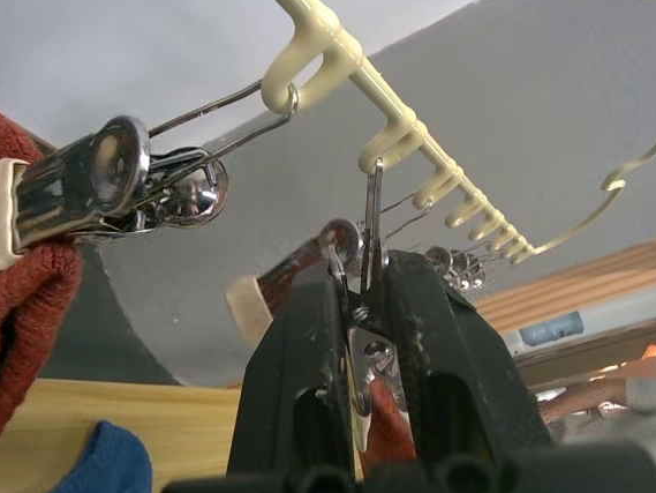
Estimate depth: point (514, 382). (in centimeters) 6.4 cm
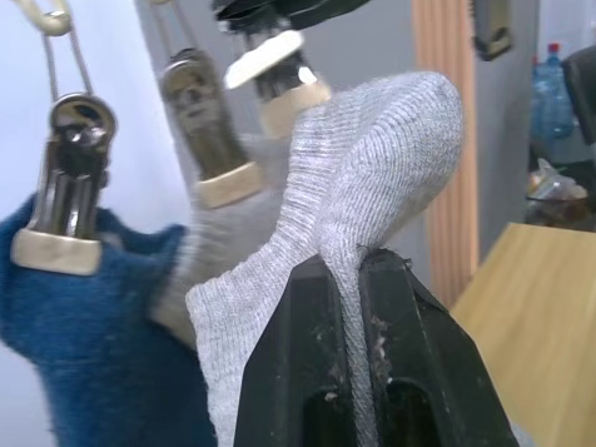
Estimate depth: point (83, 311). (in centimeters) 12.6 cm
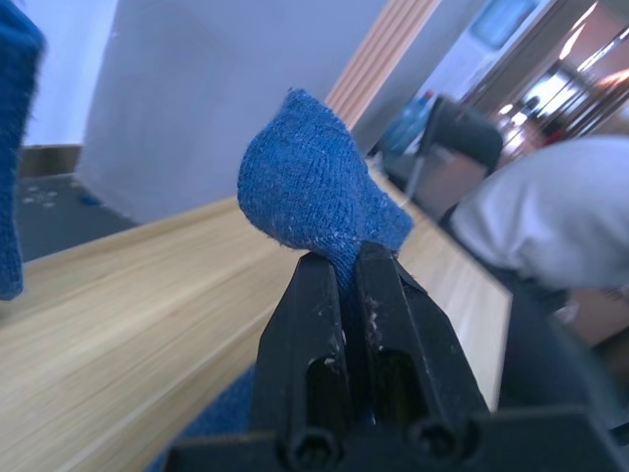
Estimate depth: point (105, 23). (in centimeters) 90.9 cm
